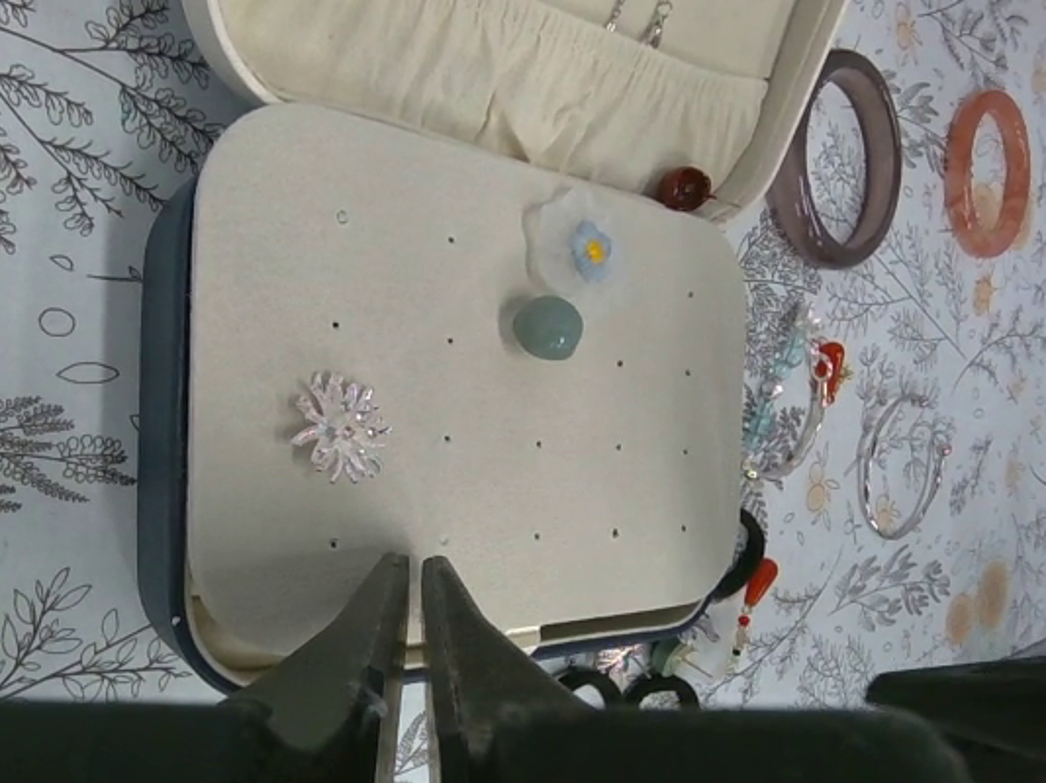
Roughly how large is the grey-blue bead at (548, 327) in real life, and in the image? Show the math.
Actual span ~ 1.5 cm
Edges: (512, 327), (582, 327)
Span in pixels = 582 - 512 = 70 px
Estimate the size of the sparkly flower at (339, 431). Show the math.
Actual span ~ 2.0 cm
Edges: (337, 482), (342, 375)
Span in pixels = sqrt((342 - 337)**2 + (482 - 375)**2) = 107 px
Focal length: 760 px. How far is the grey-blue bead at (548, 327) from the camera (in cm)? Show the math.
Distance from the camera = focal length * actual span / span in pixels = 760 * 1.5 / 70 = 16.3 cm
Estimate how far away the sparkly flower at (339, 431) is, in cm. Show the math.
Distance from the camera = focal length * actual span / span in pixels = 760 * 2.0 / 107 = 14.2 cm
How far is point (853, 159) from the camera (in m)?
0.296
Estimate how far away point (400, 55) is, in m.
0.153
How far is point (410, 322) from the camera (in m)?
0.151
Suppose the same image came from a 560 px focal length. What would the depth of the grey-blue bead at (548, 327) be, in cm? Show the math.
Distance from the camera = focal length * actual span / span in pixels = 560 * 1.5 / 70 = 12.0 cm
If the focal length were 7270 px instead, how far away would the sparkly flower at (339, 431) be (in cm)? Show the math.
Distance from the camera = focal length * actual span / span in pixels = 7270 * 2.0 / 107 = 135.9 cm
